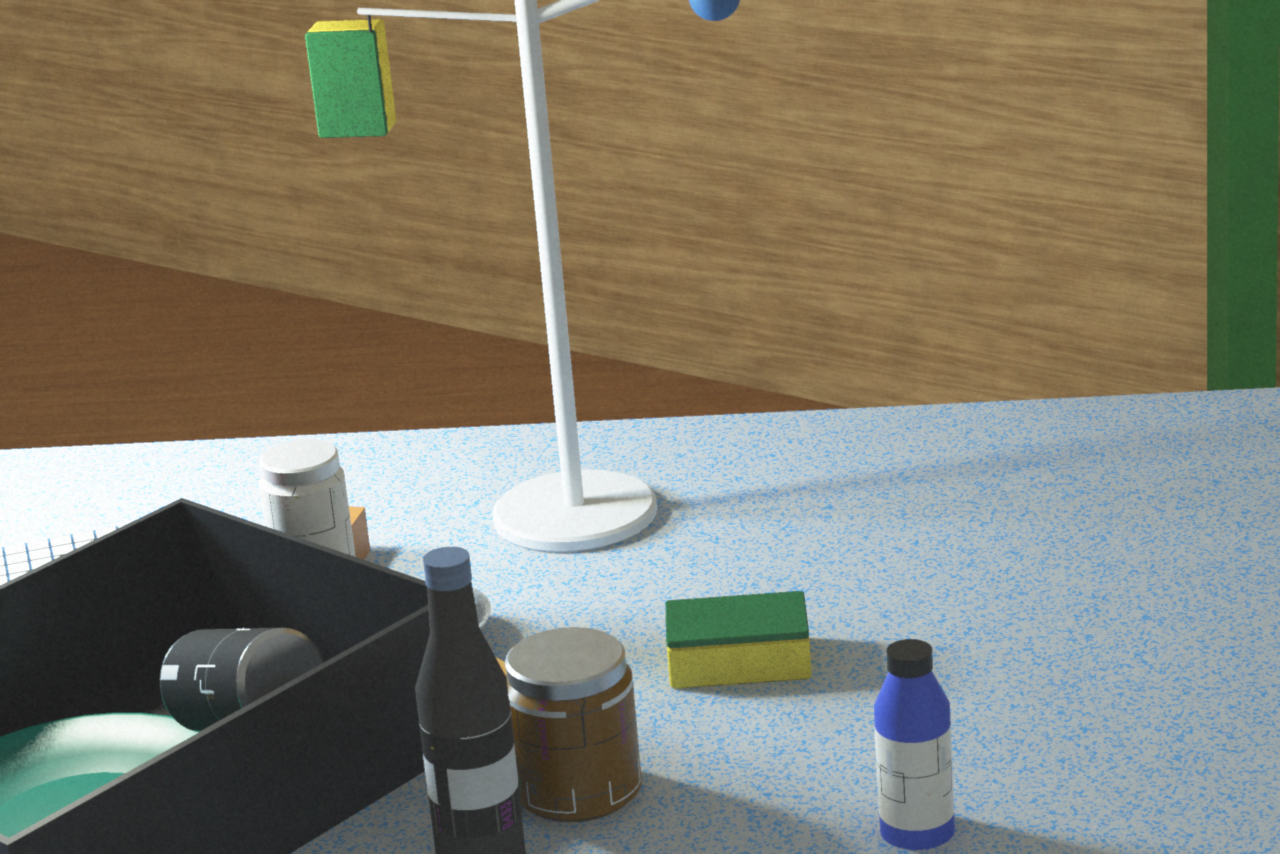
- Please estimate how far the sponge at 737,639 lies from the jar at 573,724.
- 22 centimeters
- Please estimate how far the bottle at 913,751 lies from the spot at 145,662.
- 66 centimeters
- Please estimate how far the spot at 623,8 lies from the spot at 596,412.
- 65 centimeters
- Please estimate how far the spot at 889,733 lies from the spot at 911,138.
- 261 centimeters
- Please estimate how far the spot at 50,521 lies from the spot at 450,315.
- 265 centimeters
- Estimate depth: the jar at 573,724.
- 195 centimeters
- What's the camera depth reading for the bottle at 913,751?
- 189 centimeters
